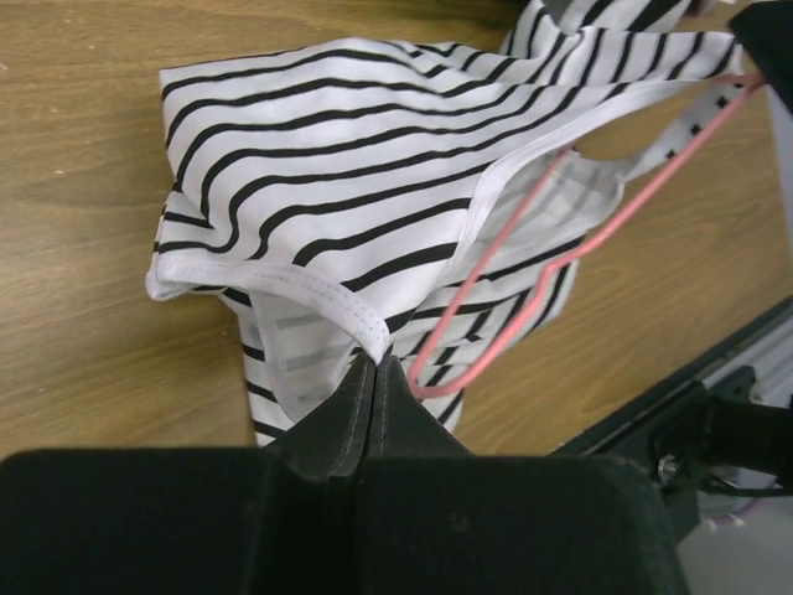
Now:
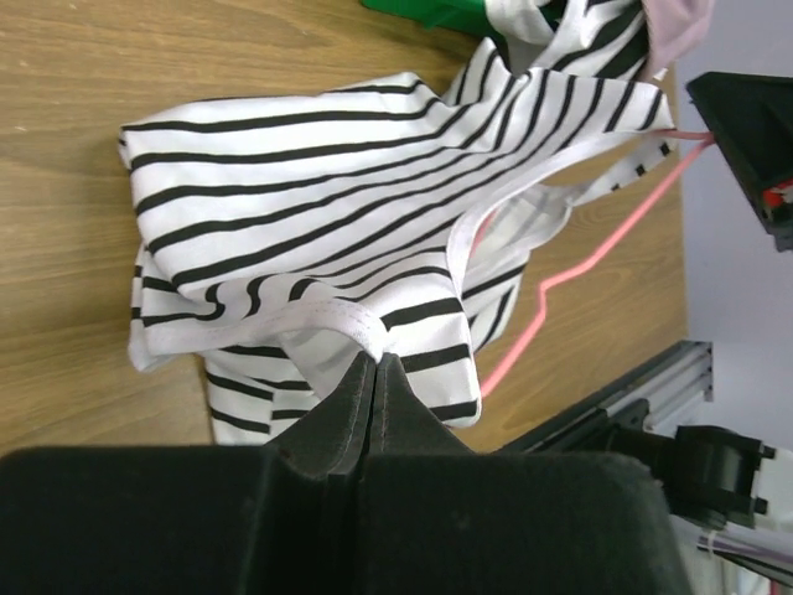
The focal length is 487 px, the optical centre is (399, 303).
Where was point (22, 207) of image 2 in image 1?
[71, 245]
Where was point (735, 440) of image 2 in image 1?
out of view
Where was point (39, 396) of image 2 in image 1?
[106, 419]
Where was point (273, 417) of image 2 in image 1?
hidden
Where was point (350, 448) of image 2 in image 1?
on the gripper
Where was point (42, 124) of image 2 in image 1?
[79, 164]
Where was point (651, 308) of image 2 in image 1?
[746, 264]
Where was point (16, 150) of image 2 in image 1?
[59, 192]
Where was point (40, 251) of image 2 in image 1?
[91, 283]
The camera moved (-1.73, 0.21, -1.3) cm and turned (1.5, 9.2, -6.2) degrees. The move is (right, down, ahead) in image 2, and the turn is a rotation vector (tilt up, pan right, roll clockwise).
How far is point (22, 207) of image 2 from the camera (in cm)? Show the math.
Match in image 1: (71, 245)
Lens distortion: small
Corrected for the turn = (71, 245) rotated by (-1.5, -9.2, 6.2) degrees = (-47, 207)
Disparity in x = -47 - 22 = -69 px
Pixels from centre = -47 - 399 = -446 px
Depth = (focal length × move right - pixels from centre × move ahead) / disparity = (487 × (-1.73) - (-446) × (-1.3)) / (-69) = (-842.51 - 579.8) / (-69) = -1422.31 / (-69) = 20.6 cm
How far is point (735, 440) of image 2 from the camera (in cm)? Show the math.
Match in image 1: out of view, so can't triangulate
Depth ≈ 43.0 cm
